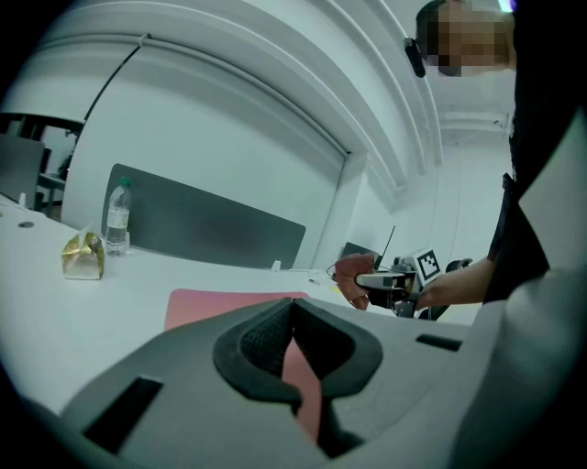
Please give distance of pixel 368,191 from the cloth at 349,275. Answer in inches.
Approximately 45.6 inches.

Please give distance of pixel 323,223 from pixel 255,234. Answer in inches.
Approximately 29.2 inches.

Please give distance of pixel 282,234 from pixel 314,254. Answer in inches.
Approximately 24.8 inches.

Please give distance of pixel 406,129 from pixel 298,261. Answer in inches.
Approximately 68.0 inches.

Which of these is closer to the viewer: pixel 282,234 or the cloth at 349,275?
The cloth at 349,275.

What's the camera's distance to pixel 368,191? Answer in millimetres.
Approximately 1163 millimetres.

